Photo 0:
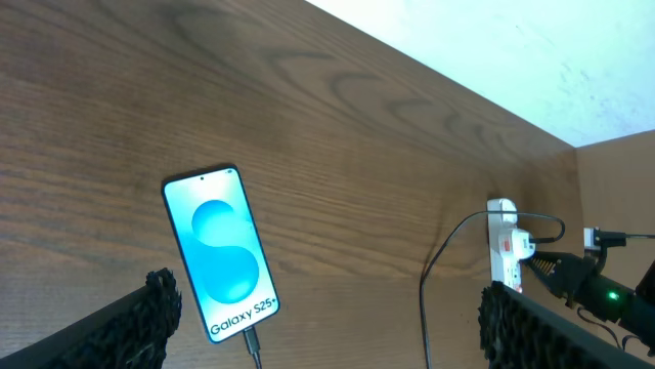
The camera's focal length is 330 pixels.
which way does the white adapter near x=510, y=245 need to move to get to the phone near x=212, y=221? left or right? left
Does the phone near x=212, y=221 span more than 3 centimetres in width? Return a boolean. true
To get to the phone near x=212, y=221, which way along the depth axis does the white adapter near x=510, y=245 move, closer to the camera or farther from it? closer
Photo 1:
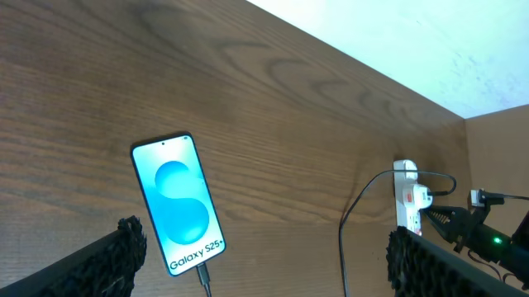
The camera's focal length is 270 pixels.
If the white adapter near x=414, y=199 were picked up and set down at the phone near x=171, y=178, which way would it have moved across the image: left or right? left
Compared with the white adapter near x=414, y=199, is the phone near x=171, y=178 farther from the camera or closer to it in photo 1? closer
